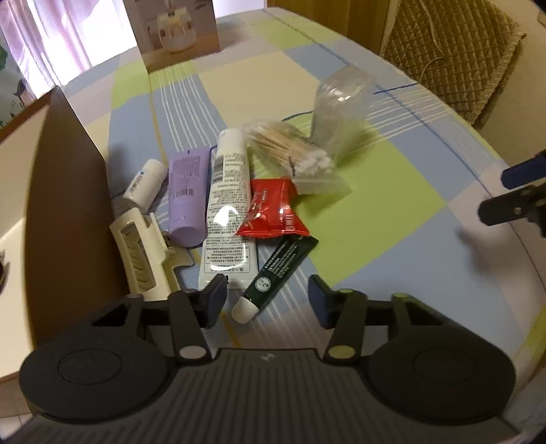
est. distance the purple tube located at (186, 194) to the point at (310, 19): 72.5 cm
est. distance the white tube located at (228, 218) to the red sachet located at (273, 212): 3.8 cm
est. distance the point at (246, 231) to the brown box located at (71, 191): 13.1 cm
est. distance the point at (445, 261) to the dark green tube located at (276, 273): 14.9 cm
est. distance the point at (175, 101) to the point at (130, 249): 22.0 cm
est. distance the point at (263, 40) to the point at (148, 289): 44.7 cm
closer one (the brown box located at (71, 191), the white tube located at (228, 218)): the brown box
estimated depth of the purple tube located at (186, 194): 19.5 cm
